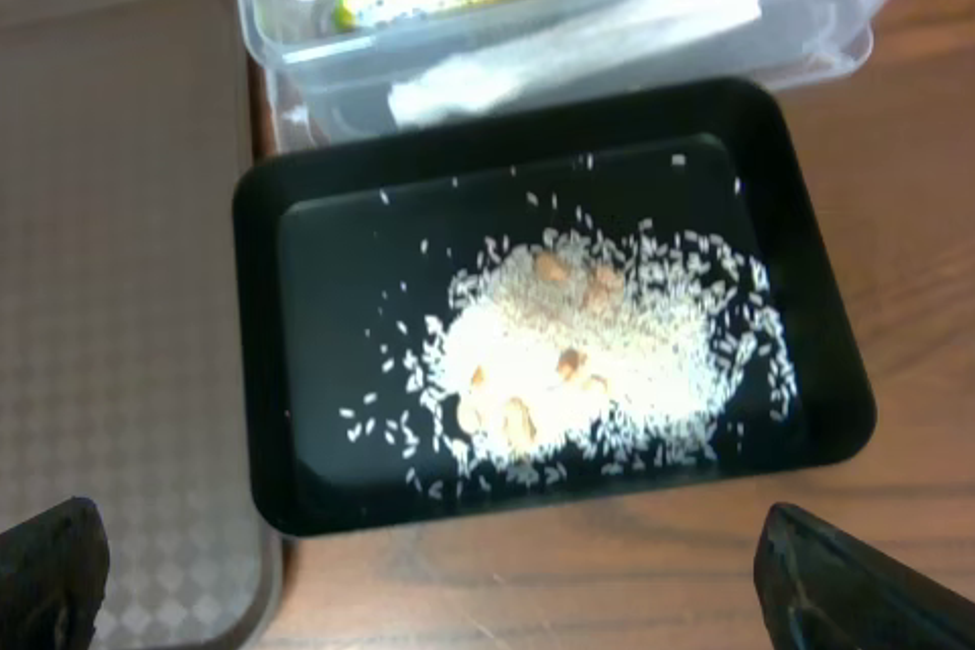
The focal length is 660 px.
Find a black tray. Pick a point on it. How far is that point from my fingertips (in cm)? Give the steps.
Where the fingertips would meet: pixel (420, 560), depth ≈ 9.5 cm
Black tray: pixel (328, 242), depth ≈ 35.9 cm
Forward = object depth - fingertip depth = 35.9 - 9.5 = 26.4 cm
Right of the fingertips ≈ -5.1 cm
Down from the fingertips ≈ -7.6 cm
Distance = sqrt(forward^2 + right^2 + down^2) = sqrt(26.4^2 + (-5.1)^2 + (-7.6)^2) = 27.9 cm
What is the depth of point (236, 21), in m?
0.395
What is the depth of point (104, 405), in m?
0.350
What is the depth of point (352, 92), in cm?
34.7
